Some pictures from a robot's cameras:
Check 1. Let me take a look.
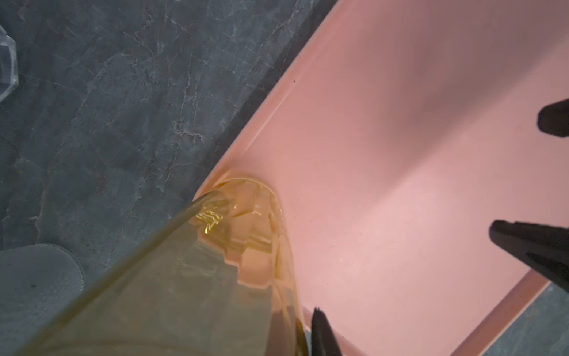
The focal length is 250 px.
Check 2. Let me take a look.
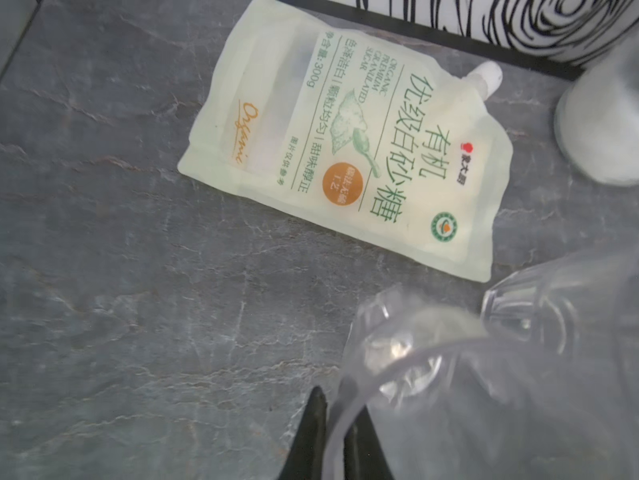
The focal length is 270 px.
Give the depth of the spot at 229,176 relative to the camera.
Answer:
17.5 cm
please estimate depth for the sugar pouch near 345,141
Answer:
17.2 cm
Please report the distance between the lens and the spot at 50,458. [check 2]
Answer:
15.3 cm
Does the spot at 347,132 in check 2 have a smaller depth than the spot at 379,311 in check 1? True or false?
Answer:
true
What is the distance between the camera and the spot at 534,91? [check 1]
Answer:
17.8 cm
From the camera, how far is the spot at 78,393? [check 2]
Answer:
15.9 cm
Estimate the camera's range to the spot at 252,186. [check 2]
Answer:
17.4 cm
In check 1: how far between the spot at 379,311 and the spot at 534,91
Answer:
20.8 cm
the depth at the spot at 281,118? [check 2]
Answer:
17.8 cm
